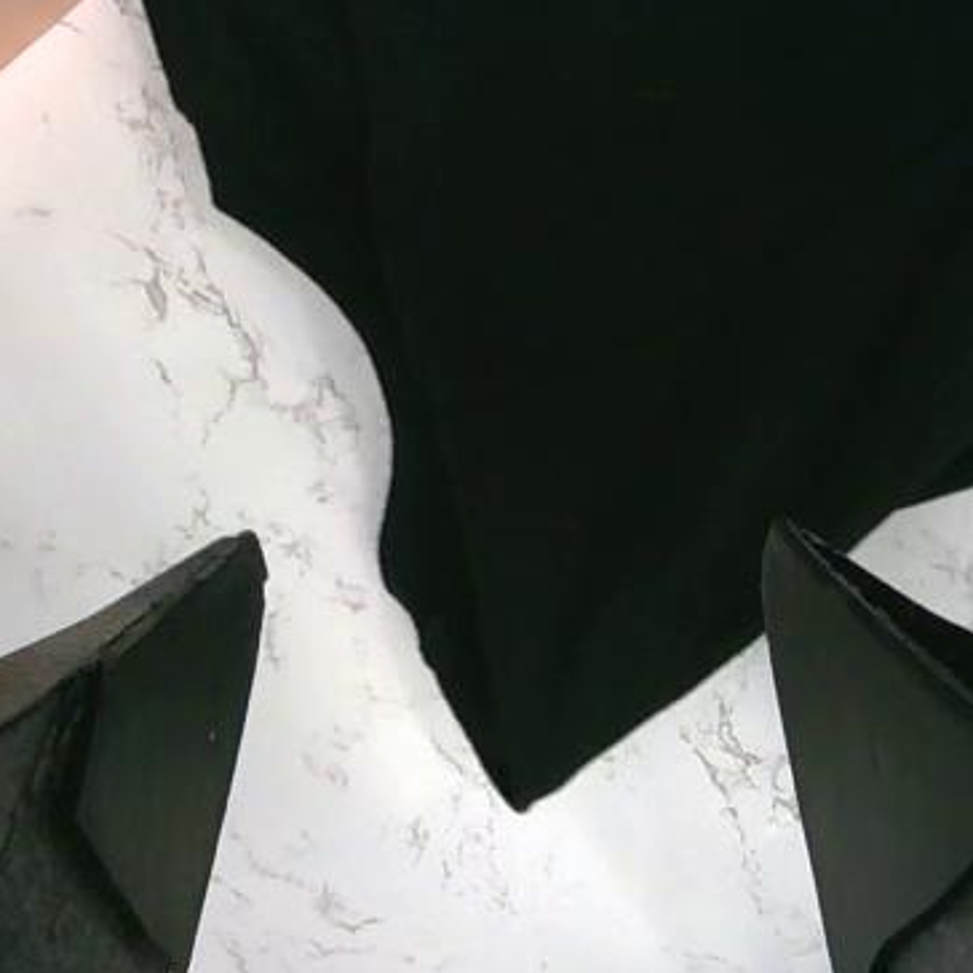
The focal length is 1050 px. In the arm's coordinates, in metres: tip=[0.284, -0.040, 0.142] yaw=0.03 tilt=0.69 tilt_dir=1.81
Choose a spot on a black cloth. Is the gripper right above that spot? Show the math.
Black cloth: pixel (821, 153)
Where the gripper would land: (592, 407)
Error right in the picture ≈ 0.052 m
Error up in the picture ≈ 0.060 m
Picture right, in the arm's axes = (cos(yaw), sin(yaw)) = (cos(0.03), sin(0.03)) = (1.000, 0.030)
Picture up, in the arm's axes = (-sin(yaw), cos(yaw)) = (-0.030, 1.000)
Move = error right × picture right + error up × picture up = 0.052 × (1.000, 0.030) + 0.060 × (-0.030, 1.000) = (0.050, 0.062) m
New position = tip + move = (0.284, -0.040) + (0.050, 0.062) = (0.334, 0.022) m
Distance to move = √(0.050² + 0.062²) = 0.080 m
Lined up (within 0.02 m)? 0.080 ≥ 0.02, so no
